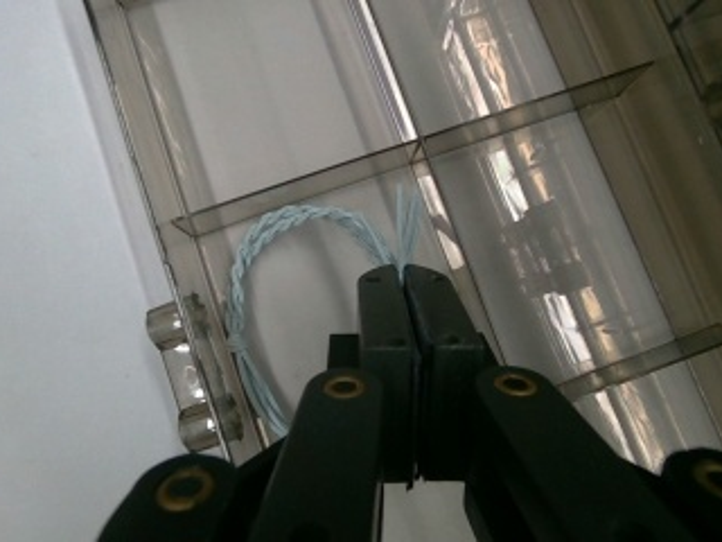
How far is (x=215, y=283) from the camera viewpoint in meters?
0.134

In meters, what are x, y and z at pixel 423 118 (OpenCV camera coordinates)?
(0.018, -0.045, 0.144)

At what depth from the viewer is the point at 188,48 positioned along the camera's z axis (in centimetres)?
14.1

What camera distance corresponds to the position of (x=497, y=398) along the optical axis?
6.6 cm

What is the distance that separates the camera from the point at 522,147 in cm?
14.5

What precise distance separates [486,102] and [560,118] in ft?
0.076

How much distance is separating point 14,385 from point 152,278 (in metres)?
0.045

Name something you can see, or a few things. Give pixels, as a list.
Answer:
- pale blue twisted cord (258, 233)

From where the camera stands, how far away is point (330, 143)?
0.141 meters

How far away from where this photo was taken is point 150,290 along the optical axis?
13.2 centimetres

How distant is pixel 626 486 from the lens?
0.052m

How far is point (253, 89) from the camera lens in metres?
0.141

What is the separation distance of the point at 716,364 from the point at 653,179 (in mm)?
52

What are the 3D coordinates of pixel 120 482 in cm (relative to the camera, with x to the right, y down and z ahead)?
(-6.3, 5.5, 12.6)

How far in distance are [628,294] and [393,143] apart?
81 mm
